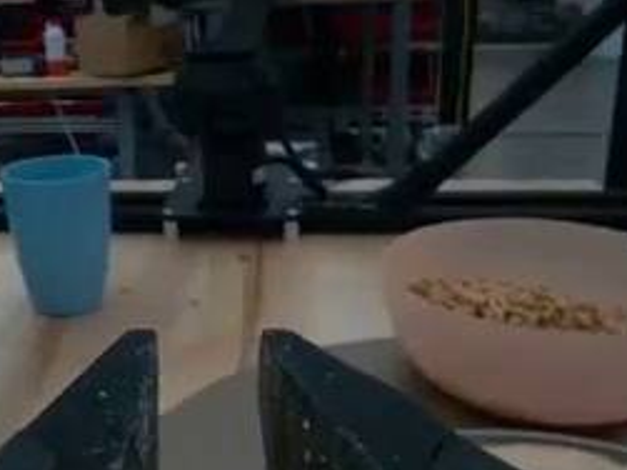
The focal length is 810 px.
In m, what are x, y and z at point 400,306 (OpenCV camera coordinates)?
(0.044, 0.037, 0.444)

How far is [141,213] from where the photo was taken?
0.731 meters

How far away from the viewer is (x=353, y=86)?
2973mm

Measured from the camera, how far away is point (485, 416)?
0.449m

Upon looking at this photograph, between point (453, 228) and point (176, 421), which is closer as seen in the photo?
point (176, 421)

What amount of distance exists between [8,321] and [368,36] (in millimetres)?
2353

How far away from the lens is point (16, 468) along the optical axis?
64 millimetres

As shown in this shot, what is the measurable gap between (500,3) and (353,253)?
454.8 centimetres

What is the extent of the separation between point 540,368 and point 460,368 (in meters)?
0.038

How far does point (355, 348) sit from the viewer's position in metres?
0.519

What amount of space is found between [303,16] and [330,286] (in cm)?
231.2

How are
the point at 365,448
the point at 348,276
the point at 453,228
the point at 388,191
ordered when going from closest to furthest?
the point at 365,448 < the point at 453,228 < the point at 348,276 < the point at 388,191

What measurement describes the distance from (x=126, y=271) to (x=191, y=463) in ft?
0.906

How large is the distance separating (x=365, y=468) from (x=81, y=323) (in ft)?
1.652

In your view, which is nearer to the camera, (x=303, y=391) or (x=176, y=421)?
(x=303, y=391)

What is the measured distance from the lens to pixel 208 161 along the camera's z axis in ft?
2.356

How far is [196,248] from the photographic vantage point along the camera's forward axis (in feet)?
2.258

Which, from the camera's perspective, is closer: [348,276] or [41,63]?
[348,276]

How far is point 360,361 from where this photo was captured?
0.504 m

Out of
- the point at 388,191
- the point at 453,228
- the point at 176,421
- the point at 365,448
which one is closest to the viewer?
the point at 365,448

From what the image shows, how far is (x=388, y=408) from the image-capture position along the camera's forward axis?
84 millimetres

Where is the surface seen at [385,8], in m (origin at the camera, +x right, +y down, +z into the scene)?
(0.226, -0.744, 2.761)

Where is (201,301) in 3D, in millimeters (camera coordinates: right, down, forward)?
(-82, 48, 584)
